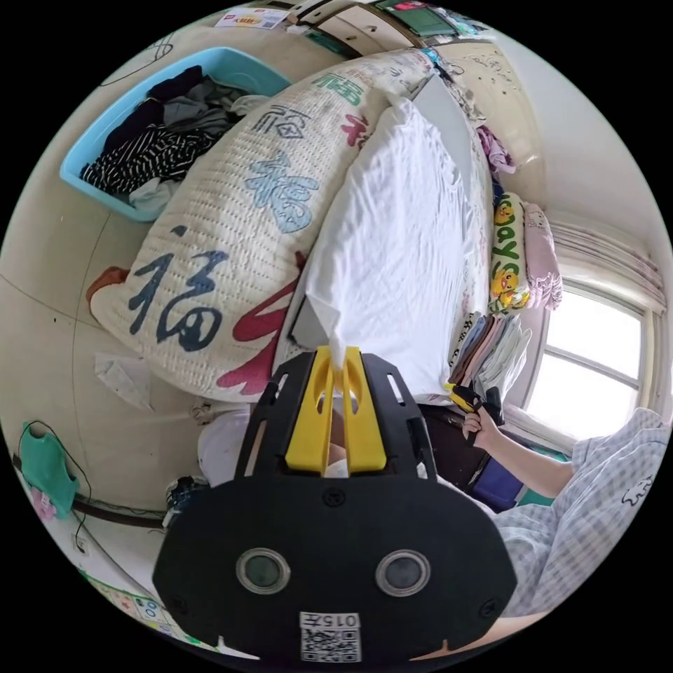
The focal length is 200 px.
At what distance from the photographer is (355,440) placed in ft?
0.226

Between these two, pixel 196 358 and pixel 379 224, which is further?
pixel 379 224

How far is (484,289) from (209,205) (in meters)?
1.341

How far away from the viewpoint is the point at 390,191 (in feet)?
0.781

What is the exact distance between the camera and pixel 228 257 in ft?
0.443

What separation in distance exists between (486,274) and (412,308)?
3.389 feet

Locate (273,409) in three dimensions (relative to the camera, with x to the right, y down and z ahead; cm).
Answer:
(-2.8, 2.8, 7.8)

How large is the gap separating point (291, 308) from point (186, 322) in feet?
0.317

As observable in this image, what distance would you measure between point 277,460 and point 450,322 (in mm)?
617

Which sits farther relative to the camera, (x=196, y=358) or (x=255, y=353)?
(x=255, y=353)

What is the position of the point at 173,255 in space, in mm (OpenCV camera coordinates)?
(-132, -69, 112)

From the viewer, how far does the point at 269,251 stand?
16.0cm

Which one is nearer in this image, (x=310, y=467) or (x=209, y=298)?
(x=310, y=467)

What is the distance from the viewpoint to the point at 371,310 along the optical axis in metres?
0.277

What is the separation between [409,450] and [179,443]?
31.96 inches

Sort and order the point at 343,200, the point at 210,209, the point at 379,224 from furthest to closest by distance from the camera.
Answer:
the point at 379,224, the point at 343,200, the point at 210,209

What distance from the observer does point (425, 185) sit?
11.76 inches

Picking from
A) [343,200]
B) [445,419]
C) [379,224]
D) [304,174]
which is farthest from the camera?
[445,419]

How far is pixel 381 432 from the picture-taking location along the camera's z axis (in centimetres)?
7.1

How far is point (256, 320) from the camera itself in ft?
0.541

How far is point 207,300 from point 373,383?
0.448ft

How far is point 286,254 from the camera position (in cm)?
17.4

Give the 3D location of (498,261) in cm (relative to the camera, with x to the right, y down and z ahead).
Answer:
(110.3, -57.3, 104.3)
